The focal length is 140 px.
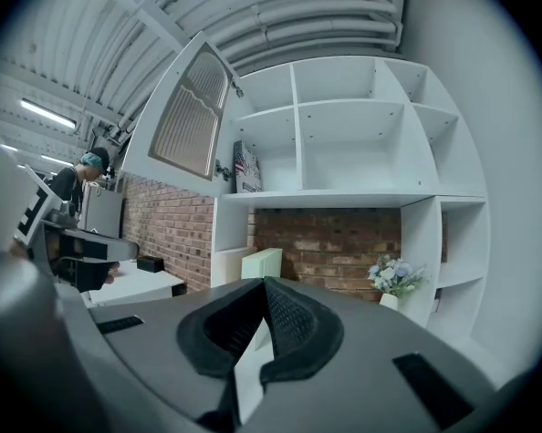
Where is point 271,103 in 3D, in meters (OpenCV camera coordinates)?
(0.008, -0.664, 0.668)

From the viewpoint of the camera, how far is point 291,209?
68.5 centimetres

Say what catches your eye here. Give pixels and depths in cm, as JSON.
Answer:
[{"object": "door", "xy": [190, 116], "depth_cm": 31.1}]

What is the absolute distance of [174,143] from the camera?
28.3 cm

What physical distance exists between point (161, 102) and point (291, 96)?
669mm

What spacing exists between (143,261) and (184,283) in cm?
40.2

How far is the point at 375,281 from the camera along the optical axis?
39.0 cm

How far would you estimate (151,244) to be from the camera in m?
1.069

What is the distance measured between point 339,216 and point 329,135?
0.372m

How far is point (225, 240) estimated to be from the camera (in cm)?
50.6

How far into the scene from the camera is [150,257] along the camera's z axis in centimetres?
92.3

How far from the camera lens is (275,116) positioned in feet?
1.459

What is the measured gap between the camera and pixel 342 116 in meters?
0.409

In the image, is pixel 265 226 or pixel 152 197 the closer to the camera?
pixel 265 226

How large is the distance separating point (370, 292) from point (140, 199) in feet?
7.195

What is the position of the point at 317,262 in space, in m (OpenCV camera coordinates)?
(0.218, 0.221, 0.625)

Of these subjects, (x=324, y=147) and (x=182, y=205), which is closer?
(x=324, y=147)

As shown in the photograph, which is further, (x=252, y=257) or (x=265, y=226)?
(x=265, y=226)
